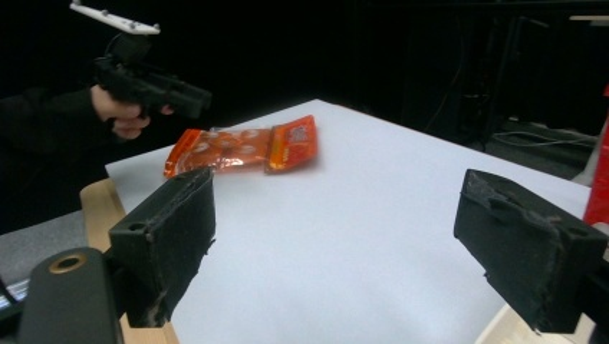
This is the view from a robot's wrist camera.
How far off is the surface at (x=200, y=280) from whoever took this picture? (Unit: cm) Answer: Depth: 32.5 cm.
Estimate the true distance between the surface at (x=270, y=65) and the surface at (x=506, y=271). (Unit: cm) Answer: Estimated: 139.3 cm.
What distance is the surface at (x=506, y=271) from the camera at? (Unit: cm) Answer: Its depth is about 7.7 cm.
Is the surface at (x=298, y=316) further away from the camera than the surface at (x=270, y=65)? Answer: No.
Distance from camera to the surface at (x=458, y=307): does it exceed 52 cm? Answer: No.
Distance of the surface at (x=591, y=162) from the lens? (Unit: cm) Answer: It's about 141.6 cm away.
